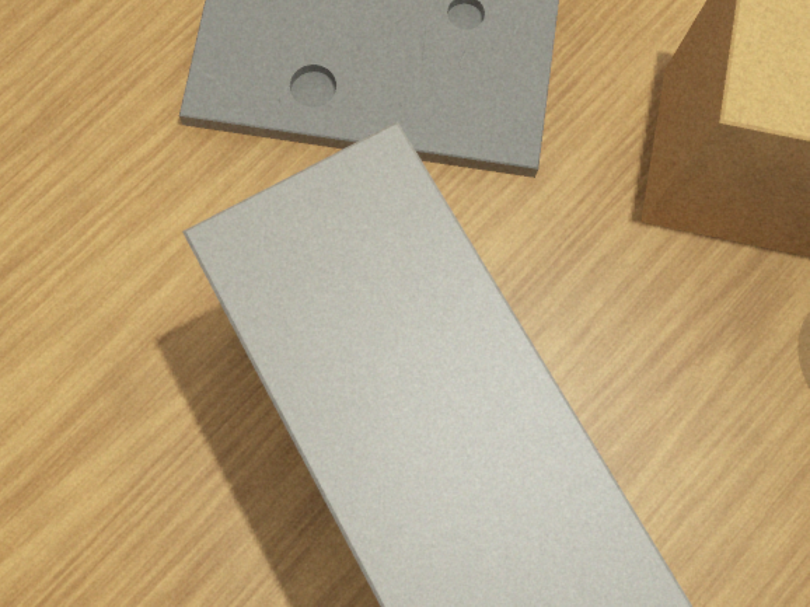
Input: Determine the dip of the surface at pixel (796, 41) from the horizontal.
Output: Approx. 0 deg
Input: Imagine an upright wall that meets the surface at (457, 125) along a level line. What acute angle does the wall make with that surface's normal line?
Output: Approx. 0 deg
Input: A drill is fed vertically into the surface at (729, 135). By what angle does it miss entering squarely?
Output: Approx. 90 deg
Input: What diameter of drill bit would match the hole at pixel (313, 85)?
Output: Approx. 0.6 in
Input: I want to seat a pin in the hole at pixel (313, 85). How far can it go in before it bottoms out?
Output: Approx. 0.2 in
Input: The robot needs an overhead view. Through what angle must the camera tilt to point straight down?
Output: Approx. 14 deg
